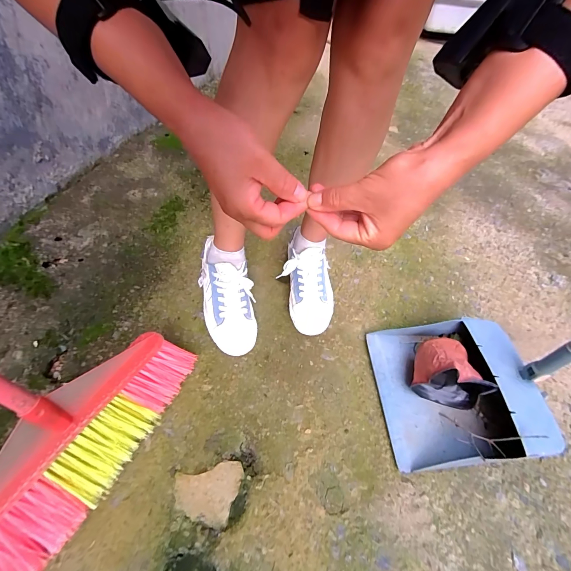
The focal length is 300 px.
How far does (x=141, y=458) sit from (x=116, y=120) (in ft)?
2.686

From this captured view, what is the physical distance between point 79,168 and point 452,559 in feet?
3.443

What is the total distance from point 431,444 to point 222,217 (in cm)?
51.8

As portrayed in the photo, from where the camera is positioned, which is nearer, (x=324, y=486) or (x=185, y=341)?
(x=324, y=486)

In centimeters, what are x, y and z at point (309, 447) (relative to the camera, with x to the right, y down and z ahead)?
(4.0, 26.6, 48.4)

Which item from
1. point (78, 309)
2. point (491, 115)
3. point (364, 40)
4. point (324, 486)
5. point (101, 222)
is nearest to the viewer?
point (491, 115)

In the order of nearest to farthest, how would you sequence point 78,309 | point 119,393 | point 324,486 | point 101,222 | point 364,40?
point 364,40 → point 119,393 → point 324,486 → point 78,309 → point 101,222

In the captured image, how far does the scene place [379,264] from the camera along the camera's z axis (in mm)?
740

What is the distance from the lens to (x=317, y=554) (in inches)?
15.96

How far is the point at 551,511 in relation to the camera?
457 mm

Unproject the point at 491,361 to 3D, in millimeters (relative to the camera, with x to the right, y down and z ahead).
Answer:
(353, 130, 506)

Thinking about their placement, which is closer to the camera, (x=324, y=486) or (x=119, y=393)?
(x=119, y=393)

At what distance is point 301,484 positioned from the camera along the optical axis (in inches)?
17.83

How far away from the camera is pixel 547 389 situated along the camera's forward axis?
1.936 ft

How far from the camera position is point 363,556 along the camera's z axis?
408 mm

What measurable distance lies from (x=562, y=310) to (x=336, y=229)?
0.768 m

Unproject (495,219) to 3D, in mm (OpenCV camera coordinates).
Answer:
(631, -200, 888)

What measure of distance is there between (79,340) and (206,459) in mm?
312

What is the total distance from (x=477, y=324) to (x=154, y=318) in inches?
24.17

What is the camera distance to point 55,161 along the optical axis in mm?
661

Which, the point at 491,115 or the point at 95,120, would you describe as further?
the point at 95,120

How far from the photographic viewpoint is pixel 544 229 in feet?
2.850

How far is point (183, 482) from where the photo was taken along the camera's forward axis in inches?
17.28
